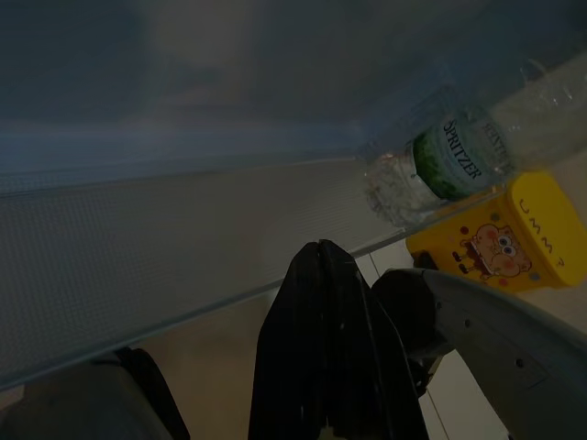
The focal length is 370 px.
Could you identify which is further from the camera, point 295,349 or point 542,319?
point 542,319

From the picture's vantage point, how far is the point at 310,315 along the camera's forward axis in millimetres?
75

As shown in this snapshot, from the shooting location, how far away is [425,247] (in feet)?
2.350

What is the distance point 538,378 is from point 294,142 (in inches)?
8.41

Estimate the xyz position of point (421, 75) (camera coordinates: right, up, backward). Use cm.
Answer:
(8.7, 9.8, -24.8)

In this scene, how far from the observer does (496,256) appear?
0.619 m

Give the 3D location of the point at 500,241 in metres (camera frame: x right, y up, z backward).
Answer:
(0.345, -0.036, -0.608)

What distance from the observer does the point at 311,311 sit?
0.076m

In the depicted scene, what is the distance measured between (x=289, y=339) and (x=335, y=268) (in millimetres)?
20

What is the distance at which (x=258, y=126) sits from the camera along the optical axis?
0.225 metres

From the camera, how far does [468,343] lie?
0.912ft

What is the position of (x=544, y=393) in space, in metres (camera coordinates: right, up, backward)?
(0.151, -0.105, -0.218)

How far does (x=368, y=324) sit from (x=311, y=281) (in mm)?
17

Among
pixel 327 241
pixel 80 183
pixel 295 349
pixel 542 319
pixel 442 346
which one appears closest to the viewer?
pixel 295 349

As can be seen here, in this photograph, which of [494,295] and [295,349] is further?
[494,295]

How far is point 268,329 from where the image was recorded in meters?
0.078

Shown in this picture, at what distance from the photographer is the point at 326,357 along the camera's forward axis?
68 millimetres

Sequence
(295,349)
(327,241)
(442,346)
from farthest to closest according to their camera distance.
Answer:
(442,346) > (327,241) > (295,349)

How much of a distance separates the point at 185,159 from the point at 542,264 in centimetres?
60.2

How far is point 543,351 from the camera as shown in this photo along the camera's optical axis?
0.225m

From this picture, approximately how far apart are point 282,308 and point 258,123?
163mm

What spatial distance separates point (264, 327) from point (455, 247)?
664 millimetres
